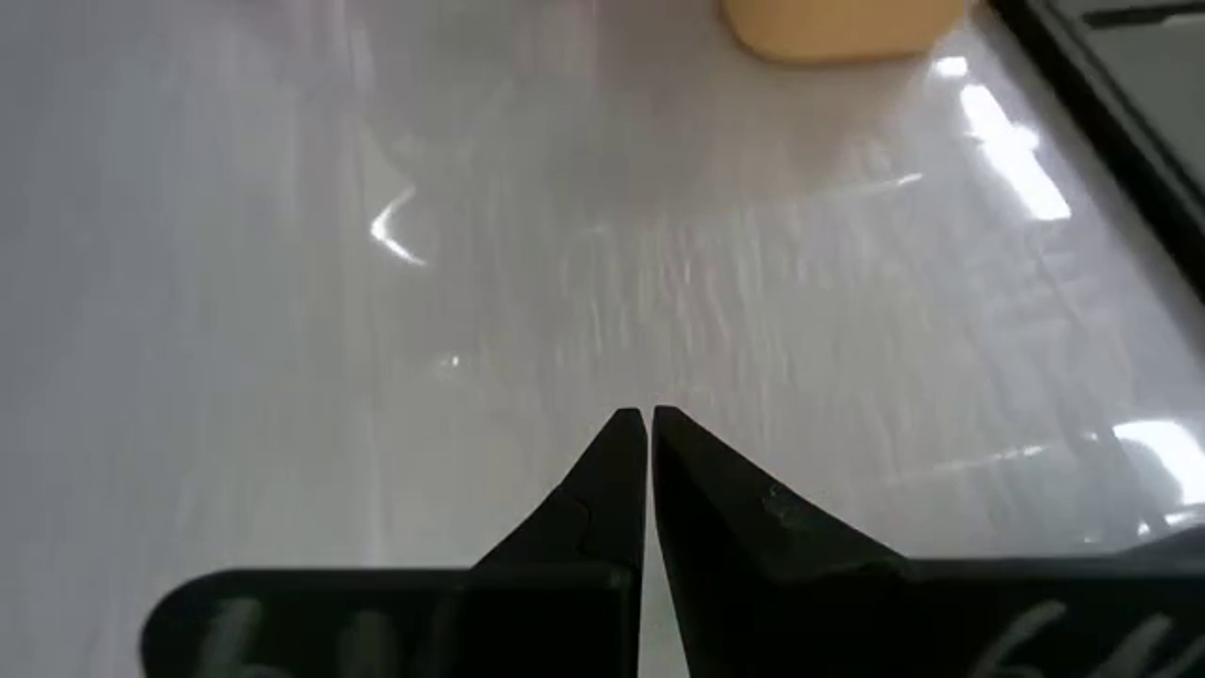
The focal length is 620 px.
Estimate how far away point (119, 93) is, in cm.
28.1
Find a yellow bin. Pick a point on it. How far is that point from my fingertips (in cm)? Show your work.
Where the fingertips would meet: at (658, 440), depth ≈ 10.9 cm
Yellow bin: at (797, 31), depth ≈ 28.7 cm
Ahead = object depth - fingertip depth = 28.7 - 10.9 = 17.8 cm
Right of the fingertips ≈ 8.3 cm
Down from the fingertips ≈ -16.2 cm
Distance = √(ahead² + right² + down²) = √(17.8² + 8.3² + (-16.2)²) = 25.5 cm
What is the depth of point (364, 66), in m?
0.296
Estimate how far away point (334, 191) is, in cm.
26.3
